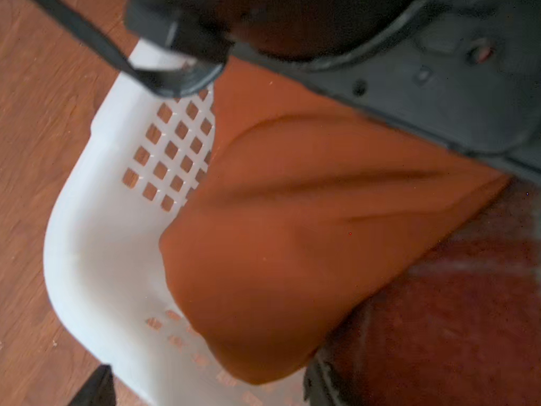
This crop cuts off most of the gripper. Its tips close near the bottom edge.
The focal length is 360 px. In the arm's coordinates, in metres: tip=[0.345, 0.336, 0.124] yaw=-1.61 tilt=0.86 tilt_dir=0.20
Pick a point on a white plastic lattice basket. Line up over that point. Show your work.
White plastic lattice basket: pixel (142, 166)
Where the gripper would land: (275, 359)
Error right in the image ≈ -0.053 m
Error up in the image ≈ 0.083 m
Image right, in the arm's axes = (cos(yaw), sin(yaw)) = (cos(-1.61), sin(-1.61)) = (-0.039, -0.999)
Image up, in the arm's axes = (-sin(yaw), cos(yaw)) = (0.999, -0.039)
Move = error right · image right + error up · image up = -0.053 · (-0.039, -0.999) + 0.083 · (0.999, -0.039) = (0.085, 0.050) m
Target = tip + move = (0.345, 0.336) + (0.085, 0.050) = (0.430, 0.386) m
Distance to move = √(0.085² + 0.050²) = 0.099 m
Lined up already (within 0.02 m)? 0.099 ≥ 0.02, so no
